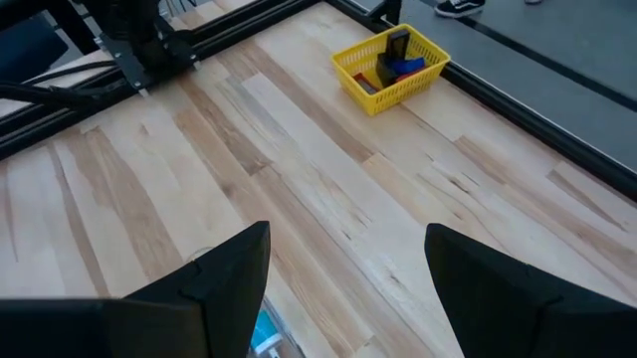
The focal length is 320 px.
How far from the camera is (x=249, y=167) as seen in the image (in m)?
0.475

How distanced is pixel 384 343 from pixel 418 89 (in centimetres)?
37.8

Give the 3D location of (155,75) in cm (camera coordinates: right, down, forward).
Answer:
(-29.0, -18.9, 57.2)

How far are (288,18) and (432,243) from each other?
26.90 inches

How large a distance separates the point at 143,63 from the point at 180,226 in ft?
1.087

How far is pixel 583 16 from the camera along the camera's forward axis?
219.0 centimetres

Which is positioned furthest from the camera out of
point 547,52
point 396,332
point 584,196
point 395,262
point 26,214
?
point 547,52

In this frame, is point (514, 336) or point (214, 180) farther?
point (214, 180)

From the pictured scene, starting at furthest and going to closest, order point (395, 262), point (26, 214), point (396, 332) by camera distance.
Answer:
point (26, 214)
point (395, 262)
point (396, 332)

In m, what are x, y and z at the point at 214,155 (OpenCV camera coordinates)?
(-0.158, -0.039, 0.492)

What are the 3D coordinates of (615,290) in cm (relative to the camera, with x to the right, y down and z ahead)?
(32.8, 12.1, 35.2)

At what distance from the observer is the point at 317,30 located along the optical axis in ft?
2.113

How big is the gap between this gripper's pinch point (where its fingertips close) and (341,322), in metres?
0.282

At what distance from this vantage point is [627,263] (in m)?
0.367

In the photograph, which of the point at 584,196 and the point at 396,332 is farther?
the point at 584,196

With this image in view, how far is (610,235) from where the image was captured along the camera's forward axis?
385 mm

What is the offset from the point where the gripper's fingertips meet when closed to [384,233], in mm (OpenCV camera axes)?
(74, 47, 297)

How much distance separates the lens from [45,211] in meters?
0.460

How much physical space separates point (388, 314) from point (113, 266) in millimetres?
345

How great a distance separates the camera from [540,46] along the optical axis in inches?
81.22

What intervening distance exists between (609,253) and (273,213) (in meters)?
0.408

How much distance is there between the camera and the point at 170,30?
595 millimetres

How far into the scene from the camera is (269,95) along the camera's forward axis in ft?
1.814

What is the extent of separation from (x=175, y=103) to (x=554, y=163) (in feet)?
1.964

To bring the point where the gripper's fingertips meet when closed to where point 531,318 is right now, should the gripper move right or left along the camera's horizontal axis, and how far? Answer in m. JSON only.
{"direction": "right", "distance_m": 0.030}

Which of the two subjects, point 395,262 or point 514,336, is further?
point 395,262

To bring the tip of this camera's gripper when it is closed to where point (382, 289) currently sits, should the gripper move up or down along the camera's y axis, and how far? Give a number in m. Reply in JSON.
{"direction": "down", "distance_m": 0.107}
